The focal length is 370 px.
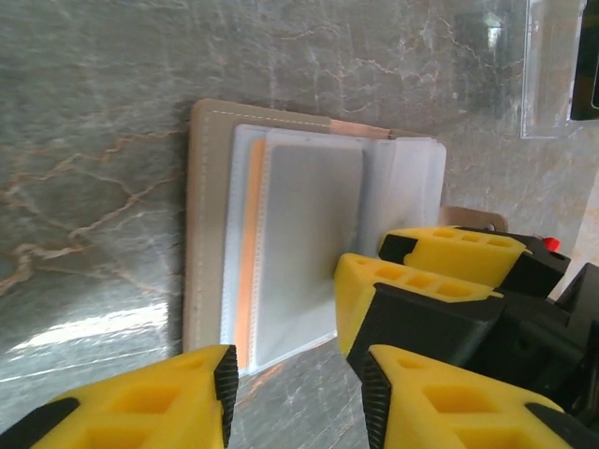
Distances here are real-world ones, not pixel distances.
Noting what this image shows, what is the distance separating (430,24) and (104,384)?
0.199 meters

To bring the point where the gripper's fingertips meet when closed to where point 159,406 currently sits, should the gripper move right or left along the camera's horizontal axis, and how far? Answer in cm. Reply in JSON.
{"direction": "left", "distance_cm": 2.8}

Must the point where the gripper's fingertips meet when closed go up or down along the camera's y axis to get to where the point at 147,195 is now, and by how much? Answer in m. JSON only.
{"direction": "up", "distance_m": 0.043}

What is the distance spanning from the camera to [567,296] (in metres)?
0.129

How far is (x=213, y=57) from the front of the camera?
0.112 m

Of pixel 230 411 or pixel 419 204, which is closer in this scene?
pixel 230 411

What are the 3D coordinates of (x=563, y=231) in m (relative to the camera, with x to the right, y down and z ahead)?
(0.346, 0.008, 0.470)

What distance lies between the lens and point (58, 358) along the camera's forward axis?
0.338 feet

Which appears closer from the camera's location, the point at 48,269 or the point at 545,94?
the point at 48,269

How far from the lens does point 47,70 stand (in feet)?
0.283

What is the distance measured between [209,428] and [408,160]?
15.1 cm

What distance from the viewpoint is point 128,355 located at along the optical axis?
0.384 feet

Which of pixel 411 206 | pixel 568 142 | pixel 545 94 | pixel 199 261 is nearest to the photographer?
pixel 199 261

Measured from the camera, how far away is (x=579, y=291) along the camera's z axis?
0.123 m

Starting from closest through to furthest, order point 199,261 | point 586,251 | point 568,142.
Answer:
1. point 199,261
2. point 568,142
3. point 586,251

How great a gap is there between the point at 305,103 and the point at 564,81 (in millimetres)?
270

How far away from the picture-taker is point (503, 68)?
24.4cm

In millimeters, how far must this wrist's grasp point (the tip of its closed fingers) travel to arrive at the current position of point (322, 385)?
112

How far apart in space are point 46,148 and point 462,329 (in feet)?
0.399

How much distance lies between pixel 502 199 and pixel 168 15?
0.946 ft

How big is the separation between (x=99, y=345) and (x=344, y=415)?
6.17 inches

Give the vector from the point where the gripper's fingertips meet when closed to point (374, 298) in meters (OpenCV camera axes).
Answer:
(0.026, -0.009, 0.033)

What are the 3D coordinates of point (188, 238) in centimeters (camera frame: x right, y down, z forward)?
(-3.4, 0.4, 11.8)

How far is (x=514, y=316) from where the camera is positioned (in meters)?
0.104

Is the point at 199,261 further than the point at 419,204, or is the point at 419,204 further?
the point at 419,204

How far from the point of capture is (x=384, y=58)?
6.43 inches

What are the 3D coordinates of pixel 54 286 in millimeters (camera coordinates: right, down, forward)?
(-65, 17, 98)
